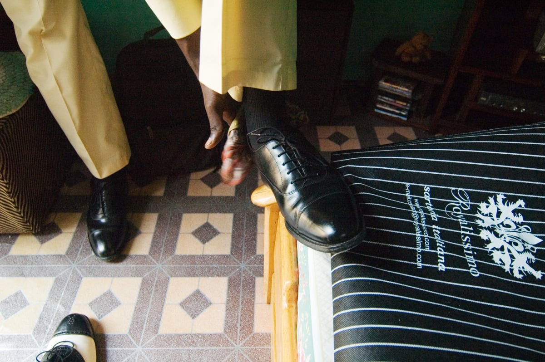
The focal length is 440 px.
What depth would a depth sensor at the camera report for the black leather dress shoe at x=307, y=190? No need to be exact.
It's roughly 723 millimeters from the lens.
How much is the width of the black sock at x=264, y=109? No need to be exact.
Roughly 86 millimeters.
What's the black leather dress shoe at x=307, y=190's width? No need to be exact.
About 111 millimeters, judging by the image.
